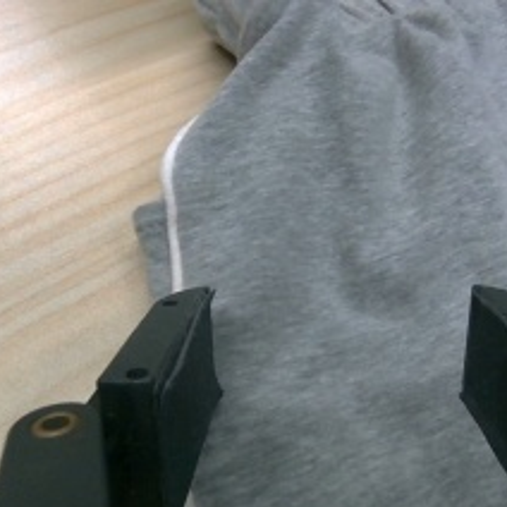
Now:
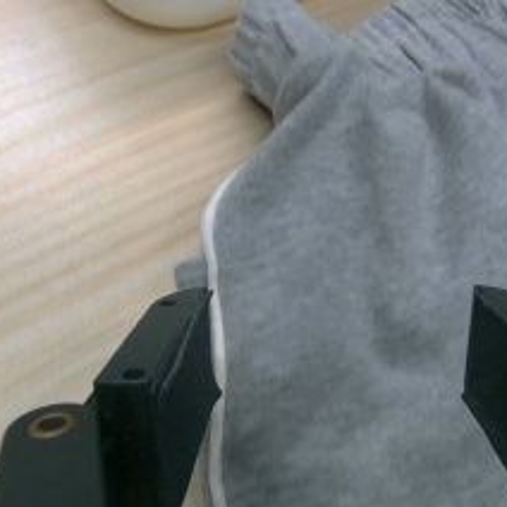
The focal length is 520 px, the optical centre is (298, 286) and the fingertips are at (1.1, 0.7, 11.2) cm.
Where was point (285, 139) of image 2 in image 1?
[246, 77]
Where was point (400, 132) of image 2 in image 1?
[367, 70]
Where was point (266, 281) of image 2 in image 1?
[226, 222]
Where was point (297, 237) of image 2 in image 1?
[259, 177]
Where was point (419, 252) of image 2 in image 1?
[388, 195]
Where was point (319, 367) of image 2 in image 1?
[281, 309]
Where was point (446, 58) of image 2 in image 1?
[419, 4]
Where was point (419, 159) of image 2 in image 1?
[388, 100]
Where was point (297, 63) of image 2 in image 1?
[259, 1]
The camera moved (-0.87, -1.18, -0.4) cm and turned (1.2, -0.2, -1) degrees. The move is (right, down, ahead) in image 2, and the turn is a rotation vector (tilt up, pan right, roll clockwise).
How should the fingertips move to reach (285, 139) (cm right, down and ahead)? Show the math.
In image 1: (246, 77)
Lens distortion: small
With the camera's turn undone = (246, 77) rotated by (-1.2, 0.2, 1) degrees = (252, 89)
Shift in y = 89 - 139 = -50 px
Pixels from centre = 89 - 286 = -197 px
Depth = (focal length · move down - pixels from centre · move ahead) / shift = (520 · (-1.18) - (-197) · (-0.4)) / (-50) = (-613.6 - 78.8) / (-50) = -692.4 / (-50) = 13.8 cm
Right of the camera = (x - centre x) · depth / focal length = (285 - 298) · 13.8 / 520 = -0.3 cm
Down from the camera = (y - centre y) · depth / focal length = (139 - 286) · 13.8 / 520 = -3.9 cm
From the fingertips = (right, down, depth) - fingertips = (-0.3, -3.9, 13.8) - (1.1, 0.7, 11.2) = (-1.4, -4.6, 2.6) cm
Between the fingers? no
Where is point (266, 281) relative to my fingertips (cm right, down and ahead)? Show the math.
In image 1: (226, 222)
Lens distortion: small
With the camera's turn undone = (226, 222) rotated by (-1.2, 0.2, 1) degrees = (229, 232)
Shift in y = 232 - 281 = -49 px
Pixels from centre = 232 - 286 = -54 px
Depth = (focal length · move down - pixels from centre · move ahead) / shift = (520 · (-1.18) - (-54) · (-0.4)) / (-49) = (-613.6 - 21.6) / (-49) = -635.2 / (-49) = 13.0 cm
Right of the camera = (x - centre x) · depth / focal length = (266 - 298) · 13.0 / 520 = -0.8 cm
Down from the camera = (y - centre y) · depth / focal length = (281 - 286) · 13.0 / 520 = -0.1 cm
From the fingertips = (right, down, depth) - fingertips = (-0.8, -0.1, 13.0) - (1.1, 0.7, 11.2) = (-1.9, -0.8, 1.8) cm
Between the fingers? no
